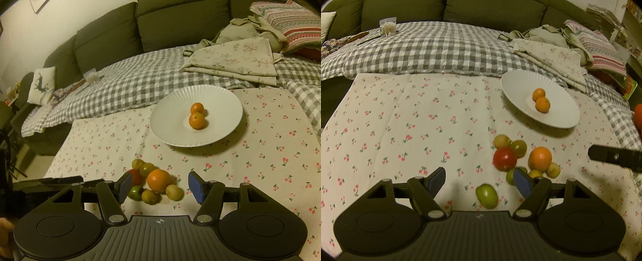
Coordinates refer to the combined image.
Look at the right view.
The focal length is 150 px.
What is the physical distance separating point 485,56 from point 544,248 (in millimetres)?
431

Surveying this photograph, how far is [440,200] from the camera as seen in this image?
0.186 m

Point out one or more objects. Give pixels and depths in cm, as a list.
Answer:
- cherry-print cloth (401,131): 24.4 cm

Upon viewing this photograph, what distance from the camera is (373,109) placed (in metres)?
0.260

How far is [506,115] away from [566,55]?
0.456m

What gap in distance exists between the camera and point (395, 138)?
0.763 ft

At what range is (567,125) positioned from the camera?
277 millimetres

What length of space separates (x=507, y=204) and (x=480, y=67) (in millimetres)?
338

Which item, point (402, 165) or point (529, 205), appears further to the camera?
point (402, 165)

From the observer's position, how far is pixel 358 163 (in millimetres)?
186

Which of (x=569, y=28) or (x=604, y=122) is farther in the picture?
(x=569, y=28)

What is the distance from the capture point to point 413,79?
342mm

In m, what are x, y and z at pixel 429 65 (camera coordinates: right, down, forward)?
(-0.132, -0.184, 0.349)

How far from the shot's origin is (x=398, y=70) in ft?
1.105

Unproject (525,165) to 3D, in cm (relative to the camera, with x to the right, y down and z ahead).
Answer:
(7.8, 5.2, 24.3)

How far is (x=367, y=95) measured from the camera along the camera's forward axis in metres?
0.285

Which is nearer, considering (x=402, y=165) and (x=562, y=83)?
(x=402, y=165)

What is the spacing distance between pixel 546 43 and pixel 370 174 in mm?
775
